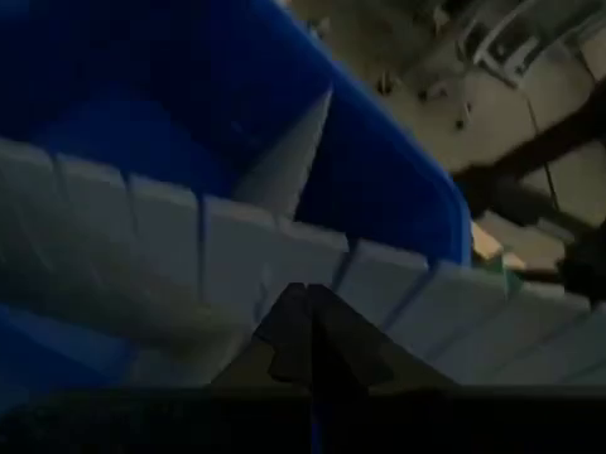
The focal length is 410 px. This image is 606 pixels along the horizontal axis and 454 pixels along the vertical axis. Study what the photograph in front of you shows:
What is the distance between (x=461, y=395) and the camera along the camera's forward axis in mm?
37

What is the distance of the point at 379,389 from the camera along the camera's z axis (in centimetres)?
5.7

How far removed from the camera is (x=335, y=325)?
3.12 inches

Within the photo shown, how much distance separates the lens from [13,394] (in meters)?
0.28

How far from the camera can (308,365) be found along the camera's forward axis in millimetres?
64

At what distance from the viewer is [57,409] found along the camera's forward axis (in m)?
0.03

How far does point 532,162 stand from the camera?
56.7 centimetres

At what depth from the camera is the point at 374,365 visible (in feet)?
0.21

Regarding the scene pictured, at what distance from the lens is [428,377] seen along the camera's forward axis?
0.200 ft

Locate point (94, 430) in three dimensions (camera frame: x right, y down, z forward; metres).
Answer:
(-0.018, 0.018, 0.034)

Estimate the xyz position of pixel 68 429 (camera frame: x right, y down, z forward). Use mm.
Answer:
(-21, 18, 34)

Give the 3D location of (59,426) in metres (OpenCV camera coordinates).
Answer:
(-0.021, 0.018, 0.034)
